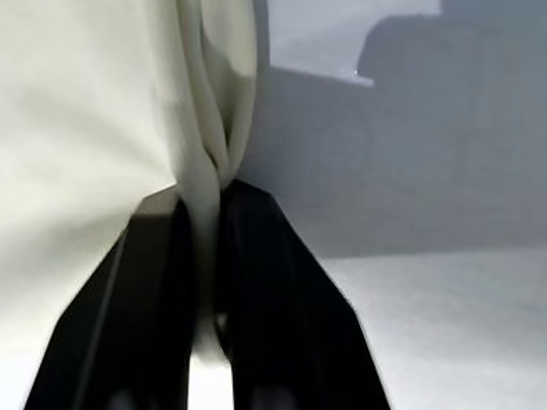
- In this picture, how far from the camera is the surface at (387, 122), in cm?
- approx. 8.1 centimetres
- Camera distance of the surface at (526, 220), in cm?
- approx. 7.8 centimetres
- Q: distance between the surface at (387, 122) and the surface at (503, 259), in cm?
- approx. 3.3 centimetres
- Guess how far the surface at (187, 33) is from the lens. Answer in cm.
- approx. 8.2 centimetres
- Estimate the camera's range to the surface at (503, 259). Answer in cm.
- approx. 8.1 centimetres
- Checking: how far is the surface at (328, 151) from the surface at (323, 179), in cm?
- approx. 0.6 centimetres
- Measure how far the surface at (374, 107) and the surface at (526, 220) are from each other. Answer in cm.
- approx. 3.3 centimetres
